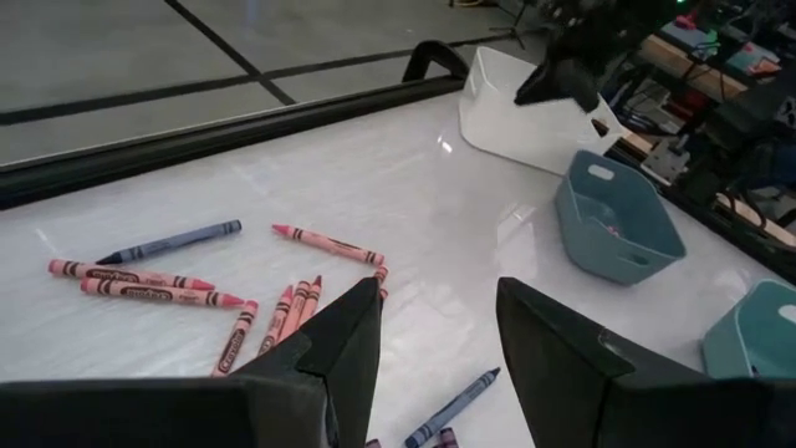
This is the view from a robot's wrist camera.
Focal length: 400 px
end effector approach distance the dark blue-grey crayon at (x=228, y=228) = 178 mm.
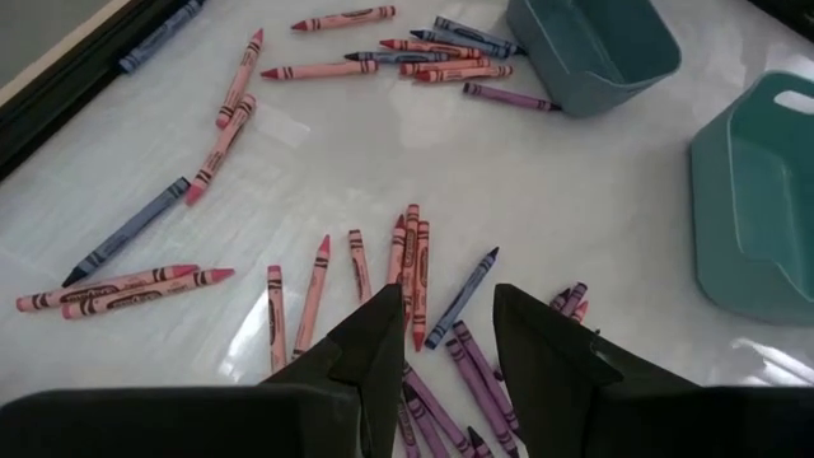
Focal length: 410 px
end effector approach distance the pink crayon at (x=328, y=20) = 284 mm.
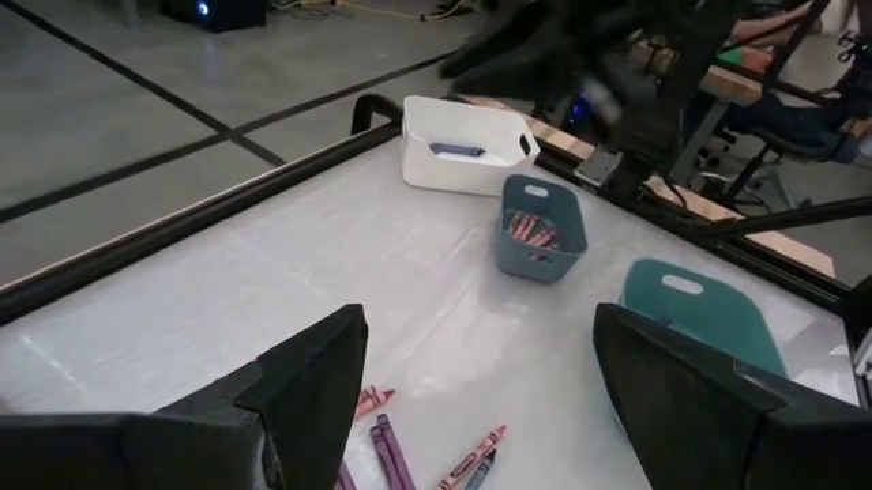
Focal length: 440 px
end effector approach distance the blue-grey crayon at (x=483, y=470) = 182 mm.
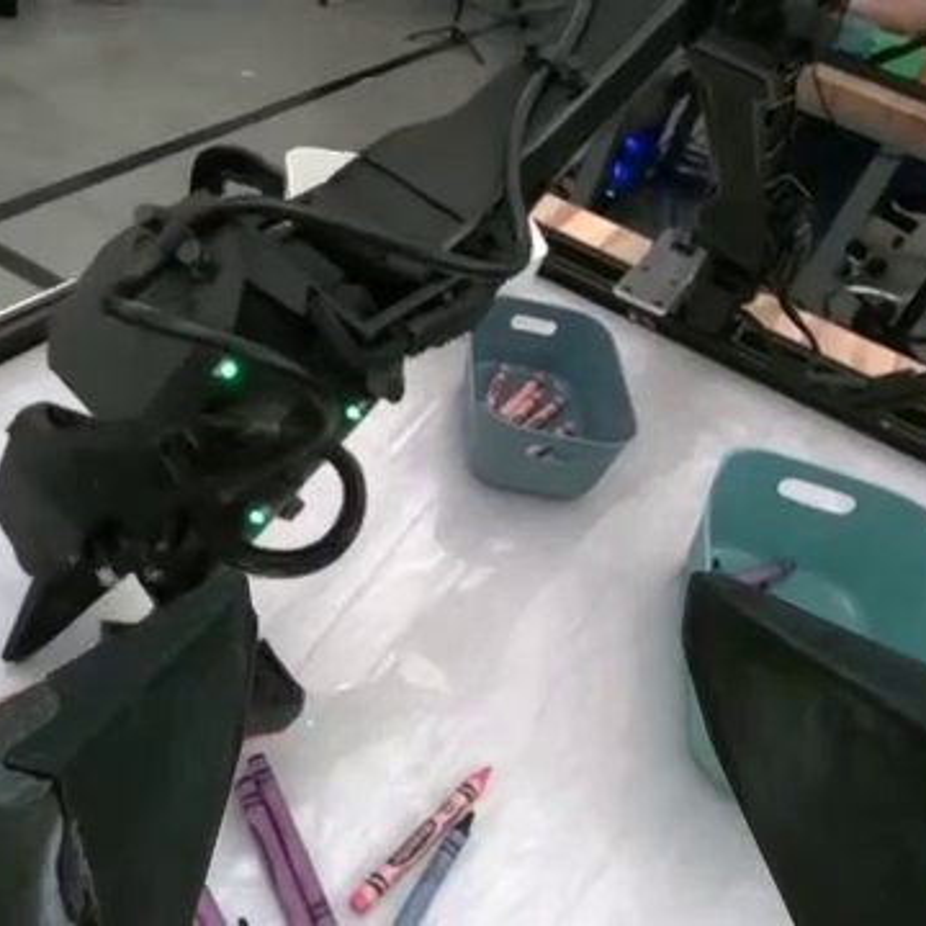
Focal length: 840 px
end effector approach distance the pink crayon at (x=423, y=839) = 192 mm.
